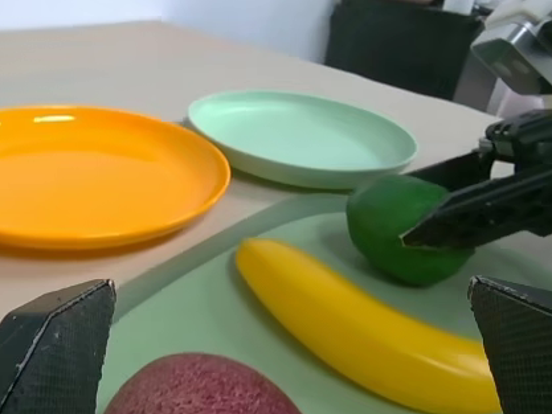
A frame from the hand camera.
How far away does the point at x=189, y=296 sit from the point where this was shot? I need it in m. about 0.247 m
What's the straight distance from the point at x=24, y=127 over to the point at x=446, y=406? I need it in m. about 0.343 m
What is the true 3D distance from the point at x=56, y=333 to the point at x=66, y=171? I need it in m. about 0.308 m
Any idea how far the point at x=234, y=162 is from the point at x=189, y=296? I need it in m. about 0.165 m
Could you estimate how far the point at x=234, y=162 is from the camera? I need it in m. about 0.393 m
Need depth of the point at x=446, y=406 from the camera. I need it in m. about 0.201 m
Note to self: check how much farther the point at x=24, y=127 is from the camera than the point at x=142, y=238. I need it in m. about 0.101 m
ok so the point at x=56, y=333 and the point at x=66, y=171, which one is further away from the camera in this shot the point at x=66, y=171
